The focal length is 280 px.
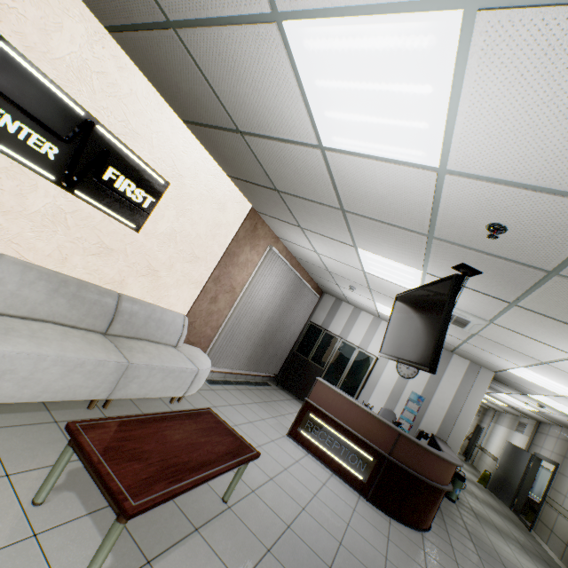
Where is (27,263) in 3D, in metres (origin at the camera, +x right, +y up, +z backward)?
(-2.42, 0.20, -2.67)

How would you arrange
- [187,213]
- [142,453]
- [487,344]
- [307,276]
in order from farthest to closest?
[307,276] → [487,344] → [187,213] → [142,453]

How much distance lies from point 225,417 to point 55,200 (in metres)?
3.74

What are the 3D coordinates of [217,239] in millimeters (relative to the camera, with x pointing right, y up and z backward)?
(-1095, 742, -4703)

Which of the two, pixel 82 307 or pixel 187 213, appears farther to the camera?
pixel 187 213

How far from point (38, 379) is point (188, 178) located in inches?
109

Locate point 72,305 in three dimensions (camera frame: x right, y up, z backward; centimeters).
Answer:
(-224, -23, -301)

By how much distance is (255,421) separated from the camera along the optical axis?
16.8 feet

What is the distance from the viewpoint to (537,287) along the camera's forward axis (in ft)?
9.01

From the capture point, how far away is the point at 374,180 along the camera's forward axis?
2.52 meters

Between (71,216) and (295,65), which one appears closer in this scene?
(295,65)

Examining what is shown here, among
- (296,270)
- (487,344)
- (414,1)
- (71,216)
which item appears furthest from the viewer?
(296,270)

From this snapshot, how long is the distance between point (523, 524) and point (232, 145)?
44.0 feet

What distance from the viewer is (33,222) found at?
8.85 ft

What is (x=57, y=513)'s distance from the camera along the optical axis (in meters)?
1.87

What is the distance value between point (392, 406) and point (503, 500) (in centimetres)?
717

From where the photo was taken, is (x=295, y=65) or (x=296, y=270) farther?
(x=296, y=270)

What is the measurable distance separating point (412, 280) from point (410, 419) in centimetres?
502

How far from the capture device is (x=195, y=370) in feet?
13.5

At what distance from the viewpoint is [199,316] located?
16.6 ft

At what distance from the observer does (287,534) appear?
2836 mm

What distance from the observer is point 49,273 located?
283 centimetres

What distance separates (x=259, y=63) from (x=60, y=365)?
294cm
